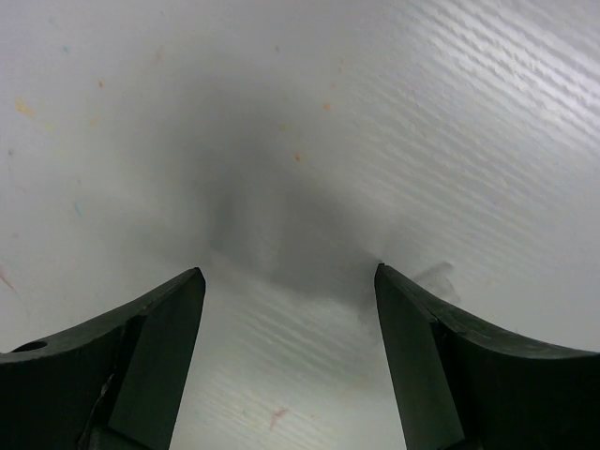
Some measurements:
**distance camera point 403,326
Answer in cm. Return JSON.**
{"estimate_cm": 10.9}

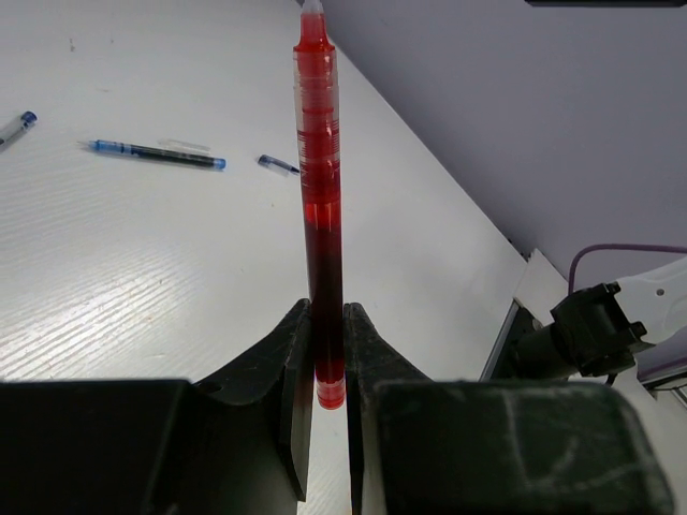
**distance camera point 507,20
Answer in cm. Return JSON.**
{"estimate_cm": 63.7}

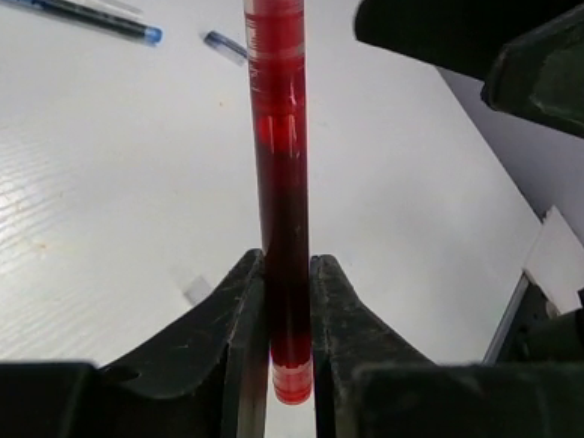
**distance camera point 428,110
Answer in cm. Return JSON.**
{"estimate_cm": 64.3}

